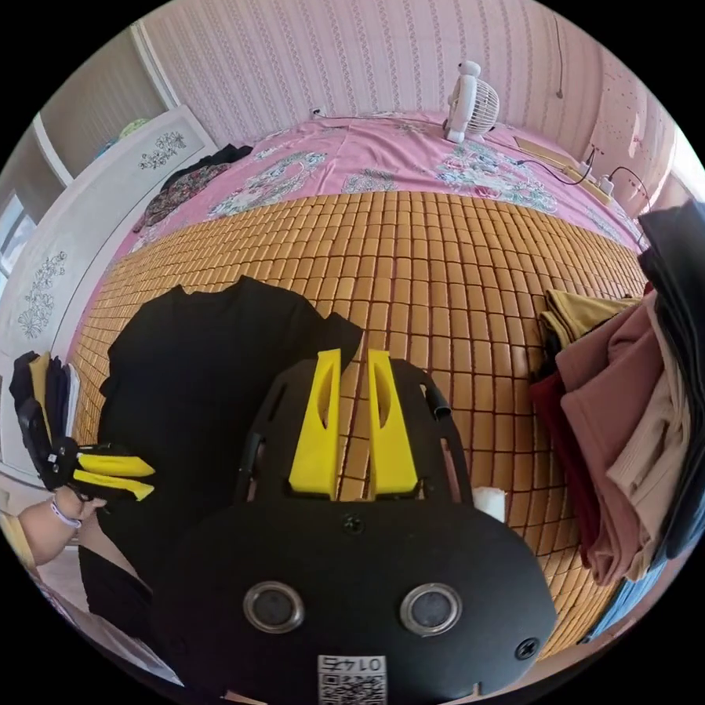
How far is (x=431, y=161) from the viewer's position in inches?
16.29

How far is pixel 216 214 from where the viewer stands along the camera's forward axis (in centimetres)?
48.9

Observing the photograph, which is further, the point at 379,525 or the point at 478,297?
the point at 478,297

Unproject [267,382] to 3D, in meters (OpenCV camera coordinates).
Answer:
(-0.101, 0.036, 0.251)

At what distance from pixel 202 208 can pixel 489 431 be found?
35.78 inches

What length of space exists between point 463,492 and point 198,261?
0.56m

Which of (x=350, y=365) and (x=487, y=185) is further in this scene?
(x=487, y=185)

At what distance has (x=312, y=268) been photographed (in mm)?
311

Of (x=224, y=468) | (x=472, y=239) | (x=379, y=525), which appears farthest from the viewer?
(x=472, y=239)

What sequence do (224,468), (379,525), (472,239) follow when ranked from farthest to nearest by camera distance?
(472,239) → (224,468) → (379,525)

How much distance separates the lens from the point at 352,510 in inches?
1.85

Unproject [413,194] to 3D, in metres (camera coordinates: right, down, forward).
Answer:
(0.118, -0.305, 0.354)

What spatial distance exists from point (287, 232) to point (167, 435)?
1.286 ft

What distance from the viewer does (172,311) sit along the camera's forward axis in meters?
0.33

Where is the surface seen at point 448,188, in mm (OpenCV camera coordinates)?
(197, -336, 352)

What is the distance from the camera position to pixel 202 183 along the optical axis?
640mm

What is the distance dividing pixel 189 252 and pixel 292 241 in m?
0.32

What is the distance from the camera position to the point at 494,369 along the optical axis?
0.21m

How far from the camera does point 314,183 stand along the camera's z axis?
43.5 cm

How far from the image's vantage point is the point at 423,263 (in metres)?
0.28

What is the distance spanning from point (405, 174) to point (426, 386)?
521 millimetres

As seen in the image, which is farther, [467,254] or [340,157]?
[340,157]

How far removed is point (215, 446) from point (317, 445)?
241 mm
